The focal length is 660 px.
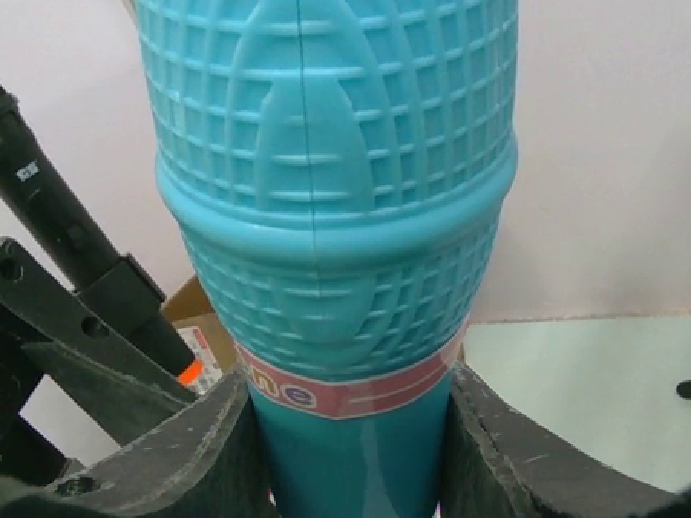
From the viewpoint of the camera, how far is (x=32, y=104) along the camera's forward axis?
0.719 metres

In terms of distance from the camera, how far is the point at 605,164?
0.656m

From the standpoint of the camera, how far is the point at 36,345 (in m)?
0.218

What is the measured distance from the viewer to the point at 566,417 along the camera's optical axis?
60.9cm

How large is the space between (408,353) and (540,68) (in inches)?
24.11

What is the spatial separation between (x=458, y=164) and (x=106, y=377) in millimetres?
180

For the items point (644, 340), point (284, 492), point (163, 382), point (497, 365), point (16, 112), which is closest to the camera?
point (284, 492)

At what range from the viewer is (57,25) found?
0.748 meters

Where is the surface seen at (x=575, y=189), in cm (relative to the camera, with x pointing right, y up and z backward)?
(24.0, 7.2, -68.6)

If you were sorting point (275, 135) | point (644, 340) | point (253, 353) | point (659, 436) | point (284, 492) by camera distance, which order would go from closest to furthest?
point (275, 135) < point (253, 353) < point (284, 492) < point (659, 436) < point (644, 340)

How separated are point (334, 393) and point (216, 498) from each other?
2.1 centimetres

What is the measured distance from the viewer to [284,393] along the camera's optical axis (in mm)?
92

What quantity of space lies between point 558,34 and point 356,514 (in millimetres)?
595

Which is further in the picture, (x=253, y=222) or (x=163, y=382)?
(x=163, y=382)

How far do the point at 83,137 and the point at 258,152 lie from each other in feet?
2.498

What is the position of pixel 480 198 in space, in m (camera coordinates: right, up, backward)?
(0.015, 0.007, -0.074)

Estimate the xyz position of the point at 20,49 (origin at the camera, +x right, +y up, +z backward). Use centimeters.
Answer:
(-34.5, 22.1, -71.3)

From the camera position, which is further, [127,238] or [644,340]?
[127,238]

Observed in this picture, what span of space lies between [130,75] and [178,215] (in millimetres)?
809

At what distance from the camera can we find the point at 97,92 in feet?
2.552

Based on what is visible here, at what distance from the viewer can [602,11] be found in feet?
1.914

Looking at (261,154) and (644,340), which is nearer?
(261,154)

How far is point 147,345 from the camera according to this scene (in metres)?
0.436
